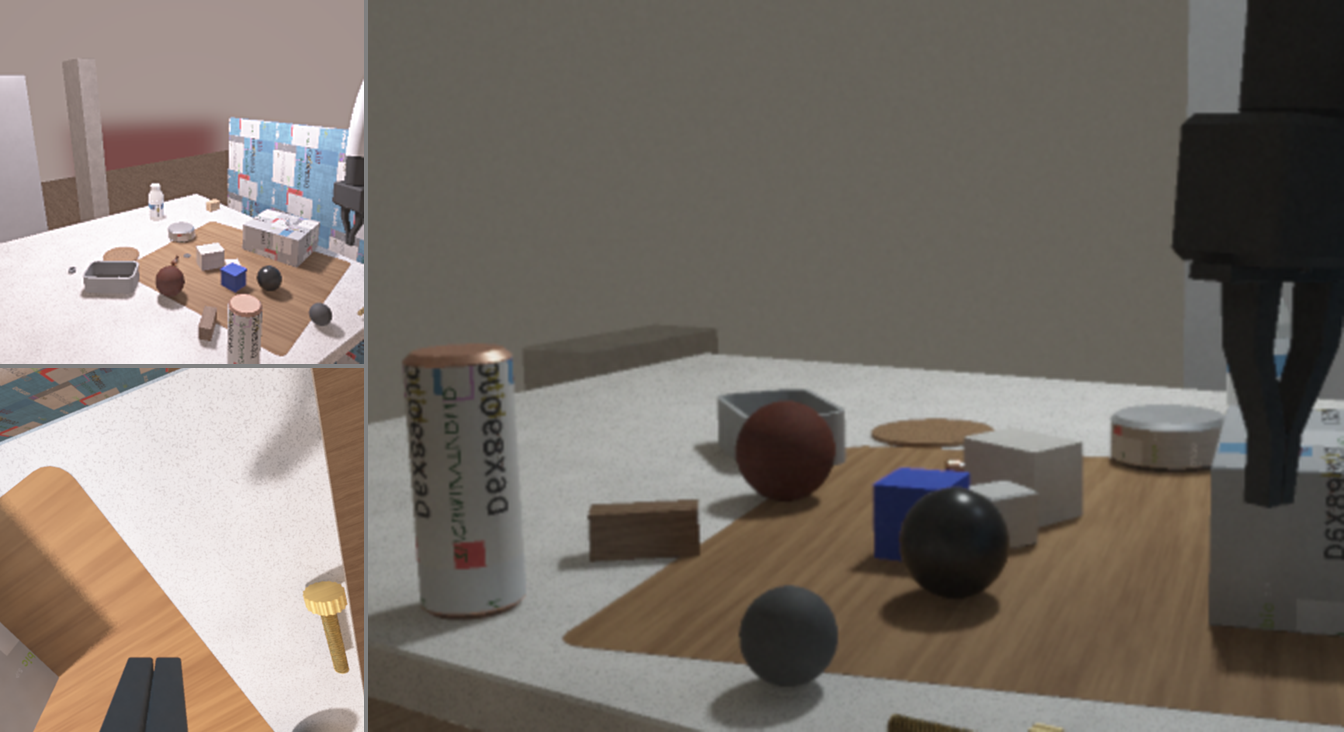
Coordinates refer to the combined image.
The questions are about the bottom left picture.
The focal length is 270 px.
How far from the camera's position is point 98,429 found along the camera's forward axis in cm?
14.8

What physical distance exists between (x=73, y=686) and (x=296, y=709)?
0.579 feet

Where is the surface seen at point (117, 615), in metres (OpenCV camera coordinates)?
(-0.044, 0.044, 0.183)

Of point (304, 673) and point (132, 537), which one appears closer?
point (132, 537)

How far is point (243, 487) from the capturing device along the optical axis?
0.533 feet

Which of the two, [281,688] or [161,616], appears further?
[281,688]

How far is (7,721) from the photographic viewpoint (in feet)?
0.48

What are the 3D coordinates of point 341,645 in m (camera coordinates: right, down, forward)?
(0.106, 0.064, 0.182)

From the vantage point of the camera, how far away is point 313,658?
205 mm

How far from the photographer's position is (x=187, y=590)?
0.18 m

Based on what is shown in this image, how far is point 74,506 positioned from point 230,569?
0.10 metres

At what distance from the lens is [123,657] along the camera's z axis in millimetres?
194

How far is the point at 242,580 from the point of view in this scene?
181 millimetres

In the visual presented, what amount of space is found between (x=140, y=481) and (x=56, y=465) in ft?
0.16

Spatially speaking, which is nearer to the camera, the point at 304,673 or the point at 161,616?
the point at 161,616

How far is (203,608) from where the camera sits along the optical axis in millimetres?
186

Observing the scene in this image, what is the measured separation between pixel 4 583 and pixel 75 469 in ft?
0.29

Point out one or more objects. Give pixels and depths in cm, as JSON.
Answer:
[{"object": "bolt", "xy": [328, 604], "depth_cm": 16.4}]
